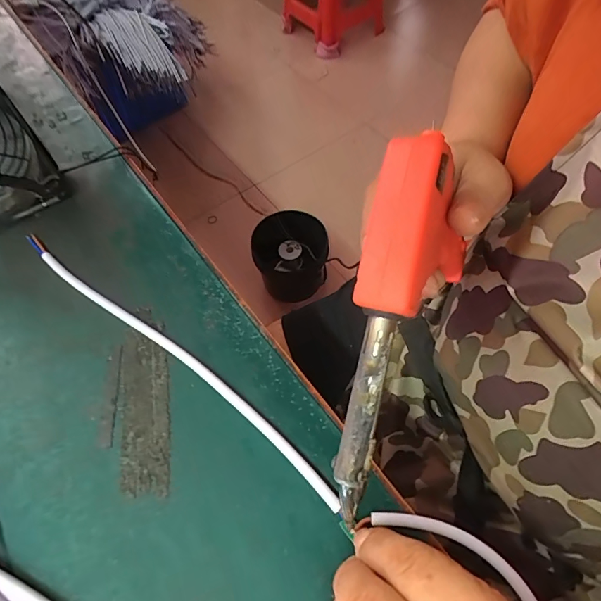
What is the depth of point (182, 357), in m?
0.26
